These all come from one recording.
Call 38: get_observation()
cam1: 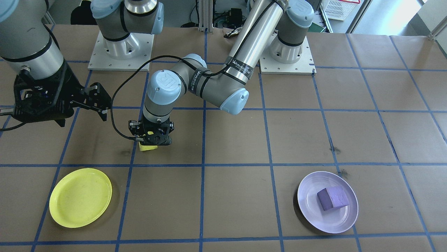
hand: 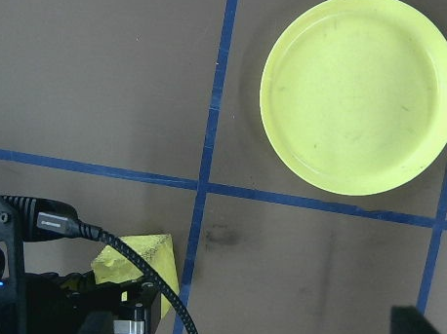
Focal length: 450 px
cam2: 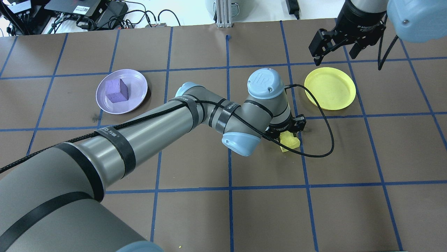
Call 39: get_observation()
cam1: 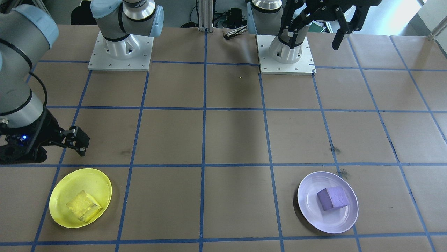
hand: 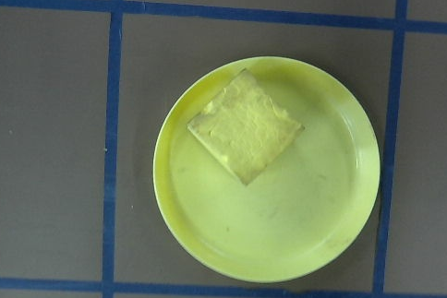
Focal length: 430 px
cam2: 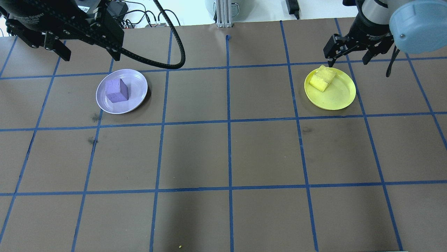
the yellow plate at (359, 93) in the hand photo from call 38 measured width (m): 0.185
